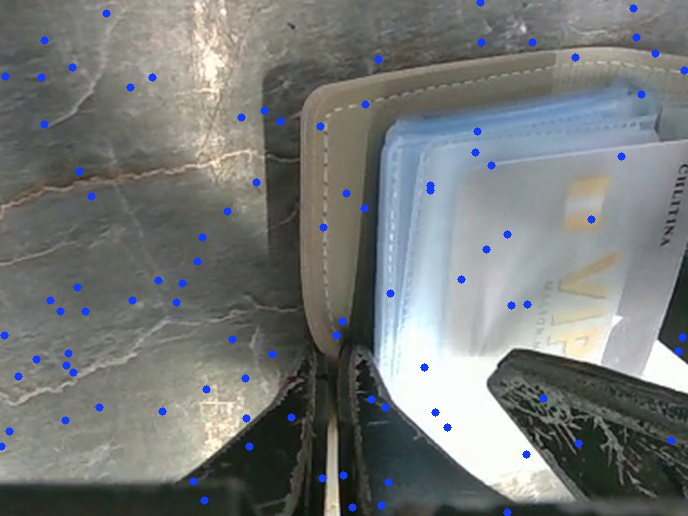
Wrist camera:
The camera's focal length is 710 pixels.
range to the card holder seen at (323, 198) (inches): 5.1
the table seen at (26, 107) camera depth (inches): 4.2
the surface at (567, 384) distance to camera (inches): 5.0
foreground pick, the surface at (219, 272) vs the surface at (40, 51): surface at (40, 51)
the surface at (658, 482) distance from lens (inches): 4.6
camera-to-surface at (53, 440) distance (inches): 5.2
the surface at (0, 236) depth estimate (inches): 4.4
